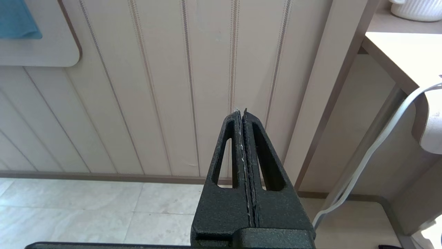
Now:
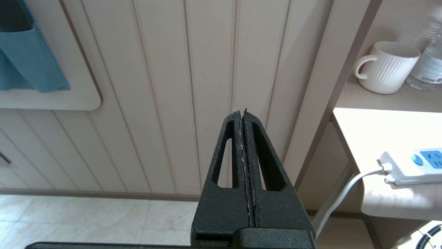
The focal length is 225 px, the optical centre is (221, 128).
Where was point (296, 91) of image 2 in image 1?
[310, 37]
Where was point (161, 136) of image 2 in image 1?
[152, 101]
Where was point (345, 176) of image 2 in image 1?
[385, 112]
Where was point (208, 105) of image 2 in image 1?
[206, 59]
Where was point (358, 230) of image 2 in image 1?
[376, 214]
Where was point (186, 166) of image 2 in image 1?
[182, 140]
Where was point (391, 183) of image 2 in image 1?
out of view
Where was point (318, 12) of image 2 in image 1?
out of view
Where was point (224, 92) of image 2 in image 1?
[224, 41]
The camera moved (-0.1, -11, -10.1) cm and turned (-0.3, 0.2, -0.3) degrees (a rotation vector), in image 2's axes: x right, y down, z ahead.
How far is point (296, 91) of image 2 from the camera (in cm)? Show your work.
Same point in image 1: (310, 37)
Lens distortion: small
Without the rotation = (310, 37) rotated by (0.3, -0.2, 0.3) degrees = (310, 36)
Shift in y = 36 - 91 = -55 px
Pixels from centre = 36 - 128 = -92 px
Depth = (focal length × move down - pixels from centre × move ahead) / shift = (225 × (-11) - (-92) × (-10.1)) / (-55) = (-2475 - 929.2) / (-55) = -3404.2 / (-55) = 61.9 cm
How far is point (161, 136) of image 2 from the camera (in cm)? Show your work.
Same point in image 1: (152, 101)
Lens distortion: small
Without the rotation = (152, 101) rotated by (0.3, -0.2, 0.3) degrees = (151, 99)
Shift in y = 99 - 136 = -37 px
Pixels from centre = 99 - 128 = -29 px
Depth = (focal length × move down - pixels from centre × move ahead) / shift = (225 × (-11) - (-29) × (-10.1)) / (-37) = (-2475 - 292.9) / (-37) = -2767.9 / (-37) = 74.8 cm
